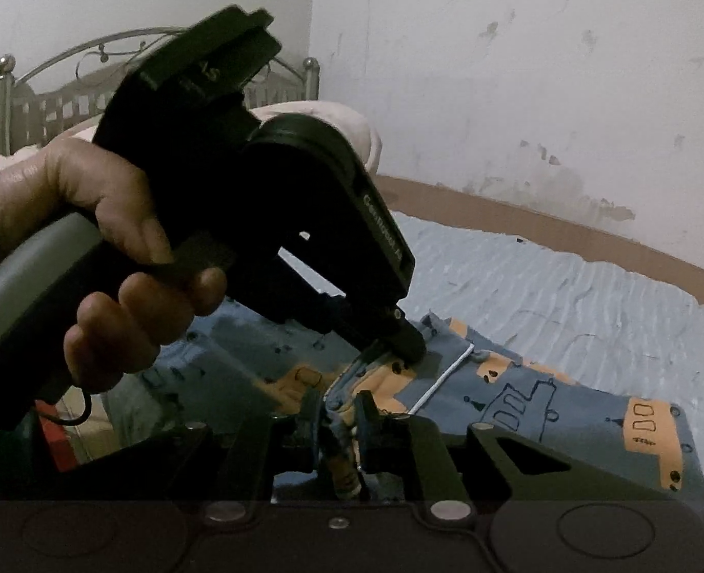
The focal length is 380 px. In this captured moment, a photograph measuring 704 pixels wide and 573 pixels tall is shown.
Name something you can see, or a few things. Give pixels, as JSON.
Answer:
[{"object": "pale pillow", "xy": [350, 124]}, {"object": "pants", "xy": [565, 406]}, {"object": "white drawstring", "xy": [442, 378]}]

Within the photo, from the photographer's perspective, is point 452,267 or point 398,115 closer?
point 452,267

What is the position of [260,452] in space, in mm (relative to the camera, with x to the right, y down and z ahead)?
(-20, 35, 76)

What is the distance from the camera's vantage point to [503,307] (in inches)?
15.42

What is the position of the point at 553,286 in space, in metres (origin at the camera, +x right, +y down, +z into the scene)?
(0.264, -0.003, 0.457)

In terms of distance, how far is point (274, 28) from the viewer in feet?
5.064

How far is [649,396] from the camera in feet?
0.803

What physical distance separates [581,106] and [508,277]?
3.558ft

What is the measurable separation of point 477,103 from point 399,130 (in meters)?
0.387

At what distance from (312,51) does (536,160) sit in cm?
127.8

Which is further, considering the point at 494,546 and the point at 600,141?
the point at 600,141

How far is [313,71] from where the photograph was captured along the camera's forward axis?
1.760 meters

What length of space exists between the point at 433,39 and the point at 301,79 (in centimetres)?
73.0

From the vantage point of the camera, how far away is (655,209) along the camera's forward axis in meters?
1.015

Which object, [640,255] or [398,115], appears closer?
[640,255]

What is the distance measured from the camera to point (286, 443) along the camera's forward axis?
0.089 metres

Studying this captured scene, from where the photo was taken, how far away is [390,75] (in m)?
1.551

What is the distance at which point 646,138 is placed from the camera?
0.965 metres
